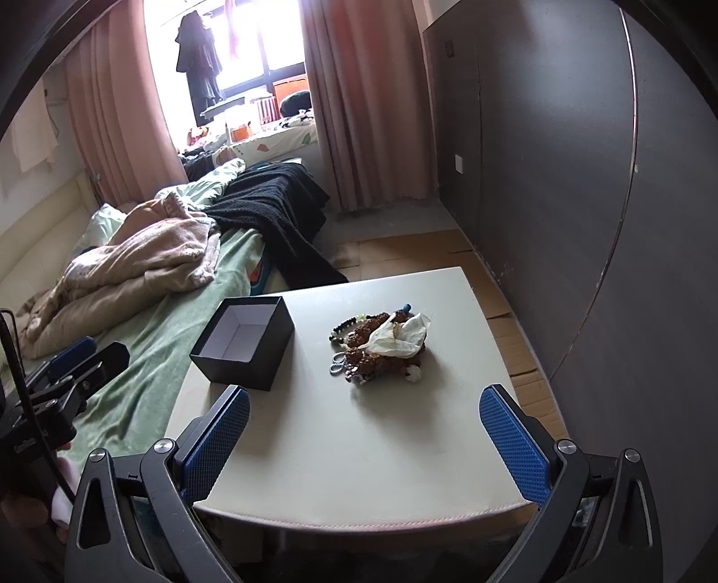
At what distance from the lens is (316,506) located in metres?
0.20

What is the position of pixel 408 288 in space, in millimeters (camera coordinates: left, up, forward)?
(-68, 31, 411)

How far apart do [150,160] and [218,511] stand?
207.0cm

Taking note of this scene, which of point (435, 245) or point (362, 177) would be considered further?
point (362, 177)

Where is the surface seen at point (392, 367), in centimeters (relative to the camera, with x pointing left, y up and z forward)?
(-3.2, -6.3, 29.1)

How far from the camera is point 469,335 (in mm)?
323

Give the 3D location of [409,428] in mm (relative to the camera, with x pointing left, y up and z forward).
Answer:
(-46, -119, 253)

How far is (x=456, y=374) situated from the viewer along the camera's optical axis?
28.8 cm

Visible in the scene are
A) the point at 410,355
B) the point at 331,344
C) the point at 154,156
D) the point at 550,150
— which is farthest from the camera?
the point at 154,156

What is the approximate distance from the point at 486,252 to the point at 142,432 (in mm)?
1237

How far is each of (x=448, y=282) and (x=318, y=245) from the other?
3.784 ft

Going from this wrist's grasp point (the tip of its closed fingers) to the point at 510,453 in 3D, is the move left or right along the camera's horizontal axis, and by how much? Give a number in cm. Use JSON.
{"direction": "right", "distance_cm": 4.9}

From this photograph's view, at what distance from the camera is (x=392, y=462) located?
0.751 feet

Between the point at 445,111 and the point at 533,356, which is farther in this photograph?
the point at 445,111

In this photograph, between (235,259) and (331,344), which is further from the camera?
(235,259)

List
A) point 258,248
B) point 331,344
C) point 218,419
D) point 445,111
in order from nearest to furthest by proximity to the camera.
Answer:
point 218,419 → point 331,344 → point 258,248 → point 445,111

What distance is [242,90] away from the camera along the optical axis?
1.73m

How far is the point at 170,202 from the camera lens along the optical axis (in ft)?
2.07

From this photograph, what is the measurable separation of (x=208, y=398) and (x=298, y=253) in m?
0.67

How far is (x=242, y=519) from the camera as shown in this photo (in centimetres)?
19.1

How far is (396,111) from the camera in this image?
123.5cm

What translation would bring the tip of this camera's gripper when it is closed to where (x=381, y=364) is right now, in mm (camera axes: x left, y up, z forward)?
(-18, -22, 159)

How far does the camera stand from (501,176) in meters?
0.79

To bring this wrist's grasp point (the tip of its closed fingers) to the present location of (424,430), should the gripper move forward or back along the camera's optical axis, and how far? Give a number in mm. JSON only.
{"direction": "forward", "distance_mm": 119}

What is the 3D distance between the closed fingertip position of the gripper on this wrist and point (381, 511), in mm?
155

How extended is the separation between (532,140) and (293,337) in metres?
0.76

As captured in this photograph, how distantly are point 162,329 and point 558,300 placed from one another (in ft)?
3.02
